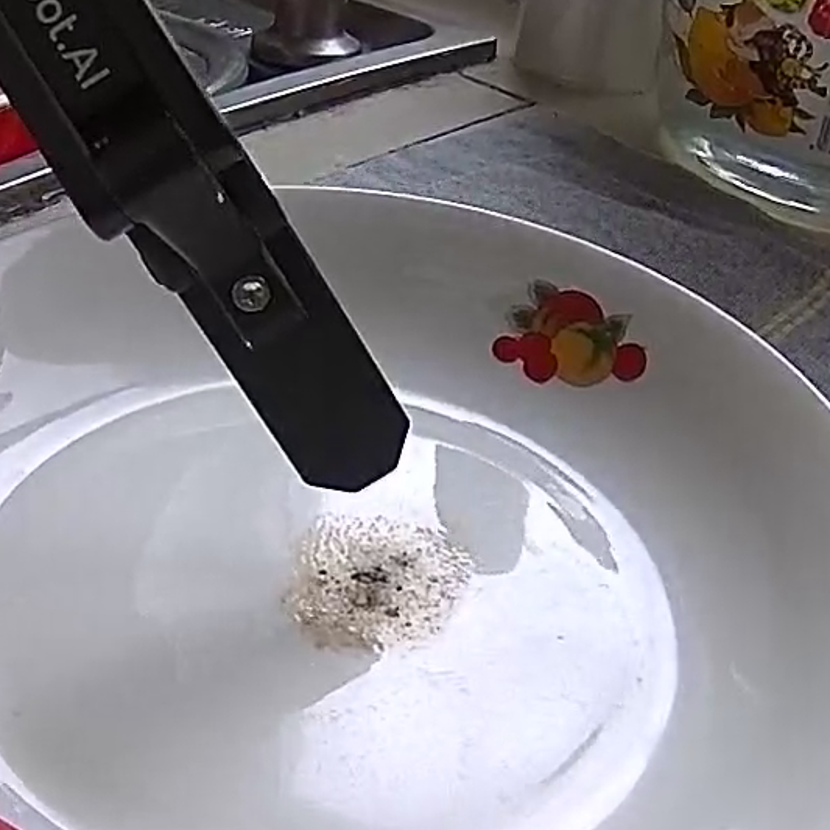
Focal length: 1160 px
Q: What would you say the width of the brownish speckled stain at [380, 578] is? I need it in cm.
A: 2.6
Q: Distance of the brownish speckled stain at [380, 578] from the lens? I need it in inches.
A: 6.9
